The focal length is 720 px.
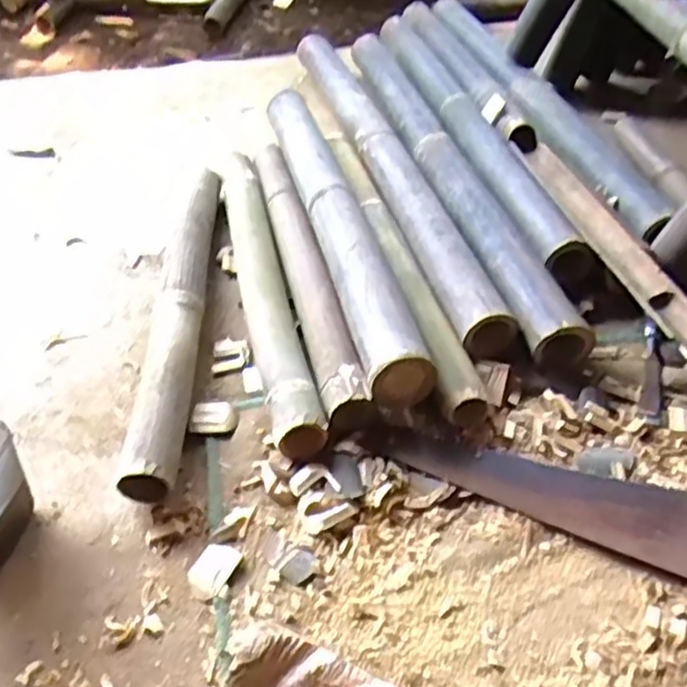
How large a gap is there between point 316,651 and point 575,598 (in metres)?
0.246

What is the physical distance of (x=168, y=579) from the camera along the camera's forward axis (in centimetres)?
71.9

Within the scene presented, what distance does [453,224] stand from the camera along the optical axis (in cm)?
100.9

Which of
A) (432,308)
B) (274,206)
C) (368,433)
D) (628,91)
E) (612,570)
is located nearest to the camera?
(612,570)

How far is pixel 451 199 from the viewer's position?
3.451 ft

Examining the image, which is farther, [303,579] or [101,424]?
[101,424]

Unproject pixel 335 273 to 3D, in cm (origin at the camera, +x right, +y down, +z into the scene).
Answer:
(-1.0, -8.8, 91.7)

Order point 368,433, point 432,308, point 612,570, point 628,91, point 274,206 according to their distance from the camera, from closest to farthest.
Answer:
point 612,570, point 368,433, point 432,308, point 274,206, point 628,91

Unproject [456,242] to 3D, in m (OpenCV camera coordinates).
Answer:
(0.153, -0.137, 0.978)

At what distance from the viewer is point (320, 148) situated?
3.717ft

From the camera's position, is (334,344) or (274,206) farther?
(274,206)

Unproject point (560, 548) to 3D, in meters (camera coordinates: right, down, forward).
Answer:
(0.212, 0.200, 0.707)

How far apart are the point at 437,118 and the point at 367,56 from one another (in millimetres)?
410

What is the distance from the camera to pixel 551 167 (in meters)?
1.051

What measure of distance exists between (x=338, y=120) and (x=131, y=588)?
94.1 cm

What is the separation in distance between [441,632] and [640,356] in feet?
1.371

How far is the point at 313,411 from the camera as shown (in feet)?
2.598

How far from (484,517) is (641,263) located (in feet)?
1.243

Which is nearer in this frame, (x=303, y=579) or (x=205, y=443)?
(x=303, y=579)

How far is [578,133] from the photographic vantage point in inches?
45.46

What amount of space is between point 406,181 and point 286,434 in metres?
0.485

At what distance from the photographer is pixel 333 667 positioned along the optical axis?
61.1cm

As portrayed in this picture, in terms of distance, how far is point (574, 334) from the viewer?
2.687ft
